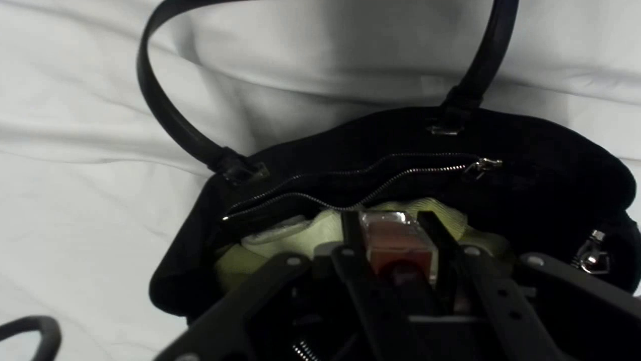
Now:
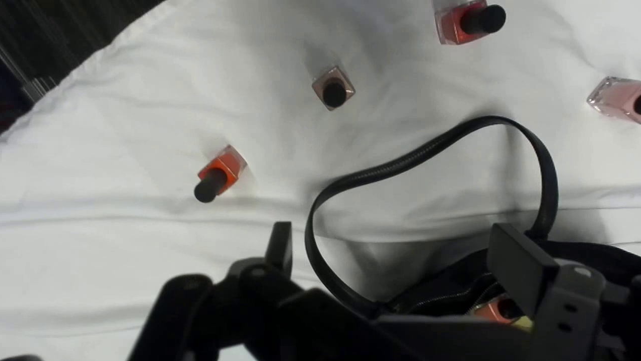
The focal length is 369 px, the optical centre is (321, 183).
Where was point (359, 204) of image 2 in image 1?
[248, 25]
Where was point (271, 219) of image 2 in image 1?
[124, 25]
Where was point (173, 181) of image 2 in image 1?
out of view
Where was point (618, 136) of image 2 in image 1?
out of view
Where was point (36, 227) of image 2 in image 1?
out of view
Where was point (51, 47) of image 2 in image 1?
out of view
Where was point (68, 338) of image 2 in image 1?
out of view
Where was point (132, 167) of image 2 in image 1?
out of view
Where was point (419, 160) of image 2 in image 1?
out of view
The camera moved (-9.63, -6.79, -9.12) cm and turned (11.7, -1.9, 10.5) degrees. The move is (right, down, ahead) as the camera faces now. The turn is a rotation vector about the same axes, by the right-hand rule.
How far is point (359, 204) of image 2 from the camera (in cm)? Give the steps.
In image 1: (248, 25)
Lens distortion: small
Corrected for the turn = (248, 25) rotated by (-11.7, 1.9, -10.5) degrees = (245, 122)
Disparity in x = 245 − 359 = -114 px
Pixels from centre = 245 − 321 = -76 px
Depth = (focal length × move right − pixels from centre × move ahead) / disparity = (369 × (-9.63) − (-76) × (-9.12)) / (-114) = (-3553.47 − 693.12) / (-114) = -4246.59 / (-114) = 37.3 cm
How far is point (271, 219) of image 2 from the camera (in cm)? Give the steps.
In image 1: (124, 25)
Lens distortion: small
Corrected for the turn = (124, 25) rotated by (-11.7, 1.9, -10.5) degrees = (132, 143)
Disparity in x = 132 − 271 = -139 px
Pixels from centre = 132 − 321 = -189 px
Depth = (focal length × move right − pixels from centre × move ahead) / disparity = (369 × (-9.63) − (-189) × (-9.12)) / (-139) = (-3553.47 − 1723.68) / (-139) = -5277.15 / (-139) = 38.0 cm
